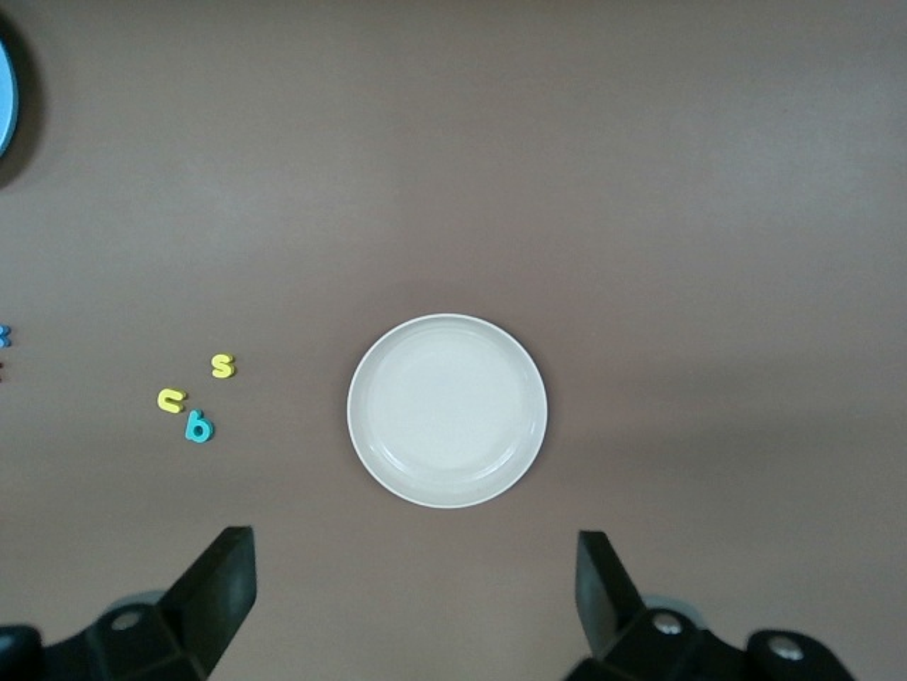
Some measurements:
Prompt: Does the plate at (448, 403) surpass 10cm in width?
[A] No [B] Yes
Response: B

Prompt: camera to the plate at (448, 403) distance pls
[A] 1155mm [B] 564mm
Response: B

